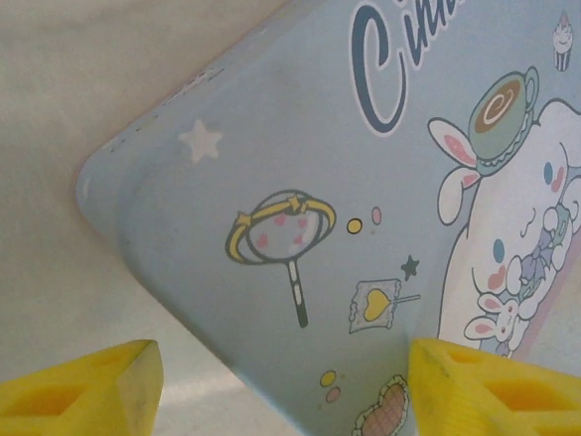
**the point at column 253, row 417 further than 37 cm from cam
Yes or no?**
no

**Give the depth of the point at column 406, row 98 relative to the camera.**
8.0 cm

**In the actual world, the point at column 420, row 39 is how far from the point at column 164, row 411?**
14.0 cm

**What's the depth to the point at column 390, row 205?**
8.1 cm

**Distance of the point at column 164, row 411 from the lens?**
13.7 cm

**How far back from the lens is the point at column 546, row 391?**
6.9 cm

